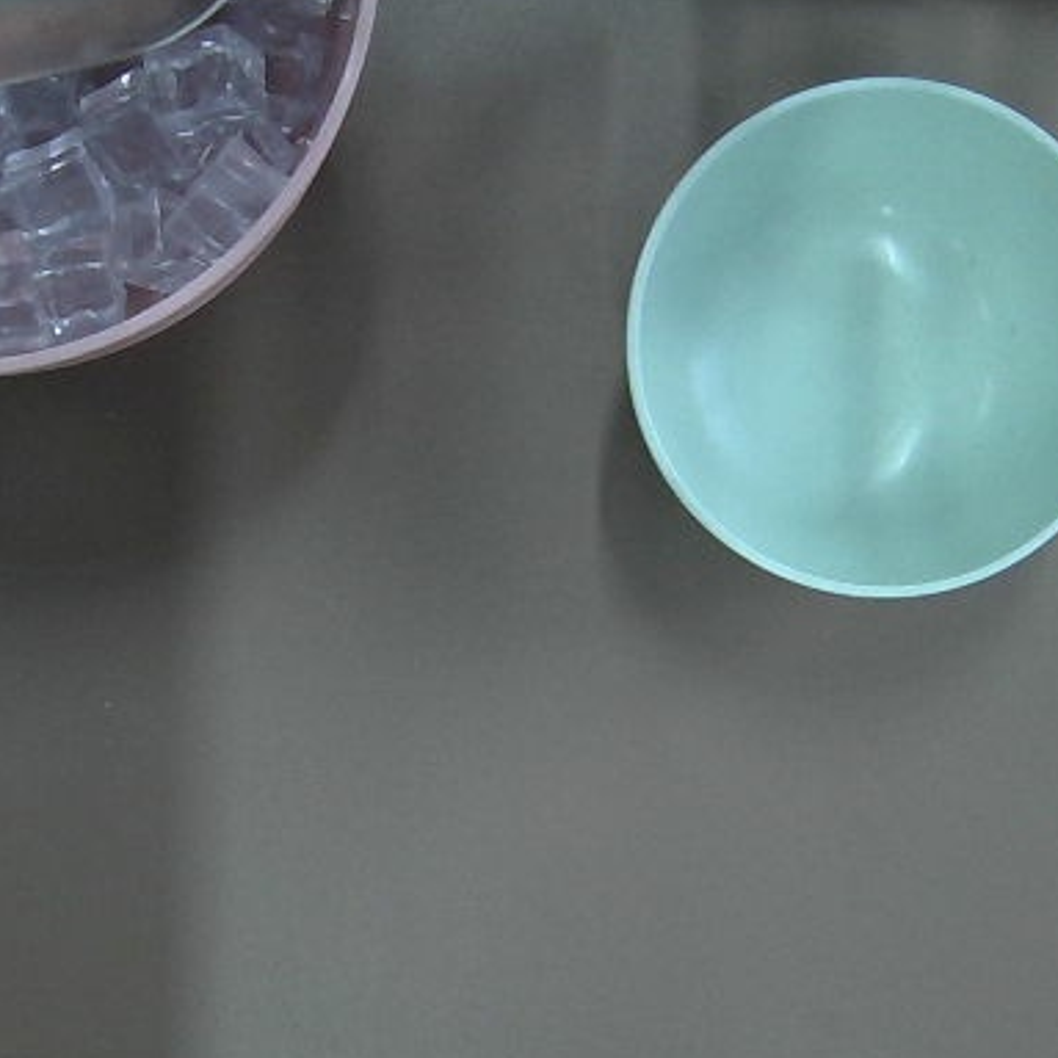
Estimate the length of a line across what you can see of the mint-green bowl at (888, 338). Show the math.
Actual size: about 13.6 cm
Edge pixels: (885, 78), (885, 598)
Size in pixels = 598 - 78 = 520 px
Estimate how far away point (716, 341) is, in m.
0.383
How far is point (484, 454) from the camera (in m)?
0.390
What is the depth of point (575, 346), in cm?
38.9
